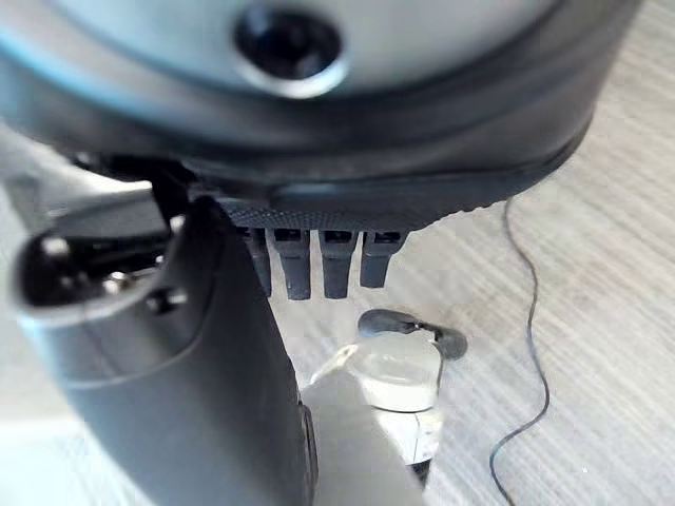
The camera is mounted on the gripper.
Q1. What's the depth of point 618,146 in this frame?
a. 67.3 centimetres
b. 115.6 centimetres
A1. a

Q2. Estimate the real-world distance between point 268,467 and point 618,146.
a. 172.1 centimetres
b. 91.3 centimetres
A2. b

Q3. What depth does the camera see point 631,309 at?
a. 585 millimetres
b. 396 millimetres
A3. a

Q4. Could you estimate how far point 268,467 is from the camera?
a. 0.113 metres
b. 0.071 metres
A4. b

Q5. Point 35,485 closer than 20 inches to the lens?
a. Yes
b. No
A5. b

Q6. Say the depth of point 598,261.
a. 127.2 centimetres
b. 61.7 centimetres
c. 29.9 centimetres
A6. b

